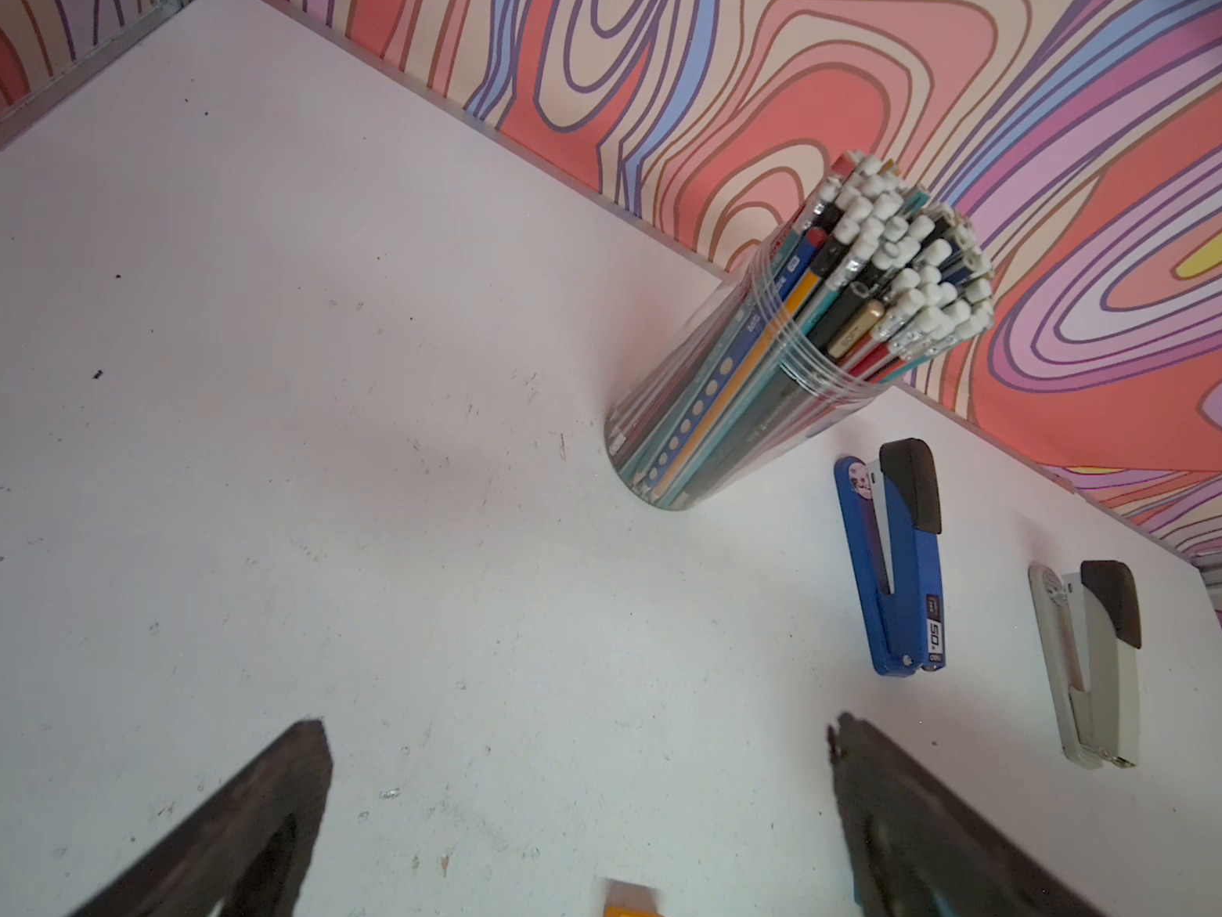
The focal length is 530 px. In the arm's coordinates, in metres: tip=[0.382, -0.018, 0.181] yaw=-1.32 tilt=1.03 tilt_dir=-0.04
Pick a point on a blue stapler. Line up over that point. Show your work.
Blue stapler: at (888, 489)
Where the gripper would land: (411, 755)
Error right in the picture ~ 0.300 m
Error up in the picture ~ 0.155 m
Picture right, in the arm's axes = (cos(yaw), sin(yaw)) = (cos(-1.32), sin(-1.32)) = (0.248, -0.969)
Picture up, in the arm's axes = (-sin(yaw), cos(yaw)) = (0.969, 0.248)
Move = error right * picture right + error up * picture up = 0.300 * (0.248, -0.969) + 0.155 * (0.969, 0.248) = (0.225, -0.252) m
New position = tip + move = (0.382, -0.018) + (0.225, -0.252) = (0.607, -0.270) m
Distance to move = sqrt(0.225**2 + (-0.252)**2) = 0.338 m
Lined up to begin with (within 0.02 m)? 0.338 >= 0.02, so no
